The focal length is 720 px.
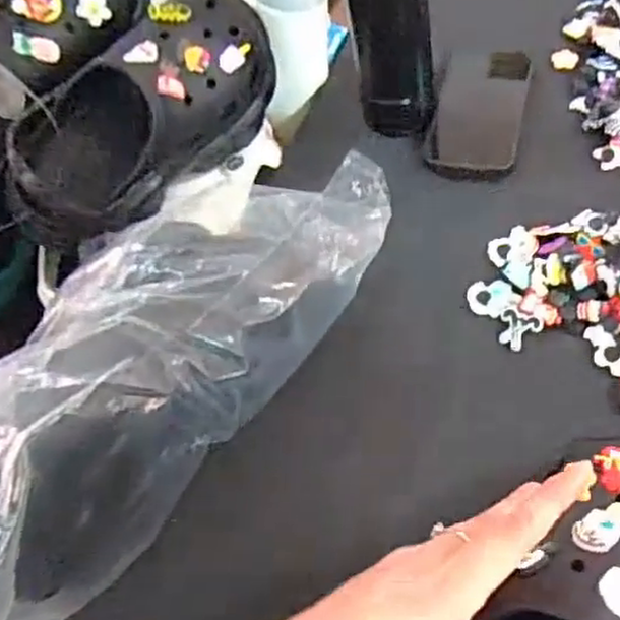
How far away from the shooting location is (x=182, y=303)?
1.398ft

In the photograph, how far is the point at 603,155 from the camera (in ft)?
1.886

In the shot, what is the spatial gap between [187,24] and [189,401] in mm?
334

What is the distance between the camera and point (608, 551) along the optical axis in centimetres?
30.6

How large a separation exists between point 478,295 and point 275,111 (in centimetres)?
30.4

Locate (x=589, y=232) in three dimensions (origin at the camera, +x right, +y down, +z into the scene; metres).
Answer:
(0.209, -0.058, 0.516)

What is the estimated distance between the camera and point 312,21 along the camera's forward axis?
67.2 cm

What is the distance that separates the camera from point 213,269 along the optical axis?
0.451 metres

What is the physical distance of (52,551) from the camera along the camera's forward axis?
15.49 inches

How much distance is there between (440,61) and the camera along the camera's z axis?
68.8 cm

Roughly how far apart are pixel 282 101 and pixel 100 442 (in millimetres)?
419

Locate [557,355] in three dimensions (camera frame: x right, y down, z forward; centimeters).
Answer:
(17.0, 3.1, 47.2)

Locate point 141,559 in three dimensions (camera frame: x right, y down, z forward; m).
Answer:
(-0.093, 0.146, 0.440)

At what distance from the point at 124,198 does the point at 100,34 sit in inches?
5.22

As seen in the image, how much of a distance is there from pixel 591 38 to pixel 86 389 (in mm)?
552

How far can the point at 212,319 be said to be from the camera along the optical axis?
418 mm

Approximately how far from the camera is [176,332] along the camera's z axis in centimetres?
41.2
